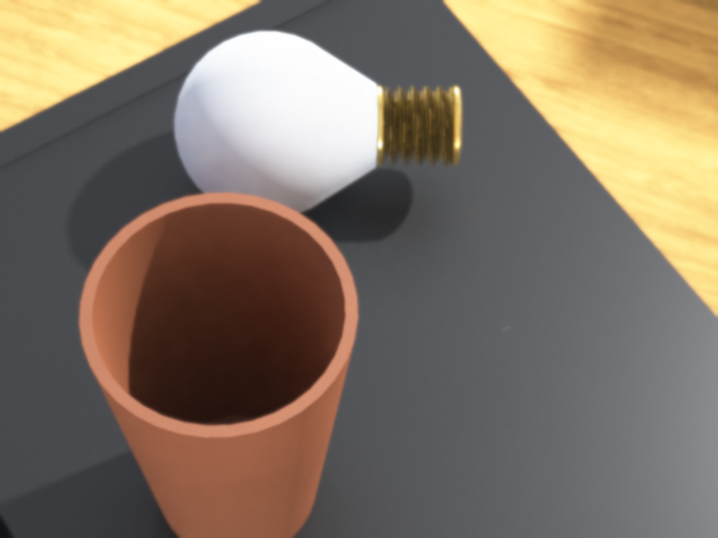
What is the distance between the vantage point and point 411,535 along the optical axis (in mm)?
489

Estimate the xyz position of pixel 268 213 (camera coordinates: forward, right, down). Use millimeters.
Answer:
(416, -22, -14)

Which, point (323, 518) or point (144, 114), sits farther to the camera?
point (144, 114)

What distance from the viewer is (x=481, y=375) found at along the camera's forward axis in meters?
0.515

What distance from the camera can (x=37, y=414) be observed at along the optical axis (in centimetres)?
50.5

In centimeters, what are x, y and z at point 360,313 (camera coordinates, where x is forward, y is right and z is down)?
(52.5, 0.0, 1.4)

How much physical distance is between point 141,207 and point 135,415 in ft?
0.542

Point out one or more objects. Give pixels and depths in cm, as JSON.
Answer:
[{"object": "bulb", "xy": [301, 122], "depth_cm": 49.8}]

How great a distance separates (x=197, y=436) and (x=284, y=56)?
157 millimetres

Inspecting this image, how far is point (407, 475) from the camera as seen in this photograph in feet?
1.635

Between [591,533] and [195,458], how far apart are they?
0.471 feet

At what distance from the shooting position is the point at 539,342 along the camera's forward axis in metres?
0.521

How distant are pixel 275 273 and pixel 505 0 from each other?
5.845ft

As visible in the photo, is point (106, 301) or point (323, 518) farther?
point (323, 518)

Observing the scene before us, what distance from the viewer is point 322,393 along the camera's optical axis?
39.1 cm

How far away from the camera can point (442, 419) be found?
50.8 cm

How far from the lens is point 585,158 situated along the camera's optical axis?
6.730ft
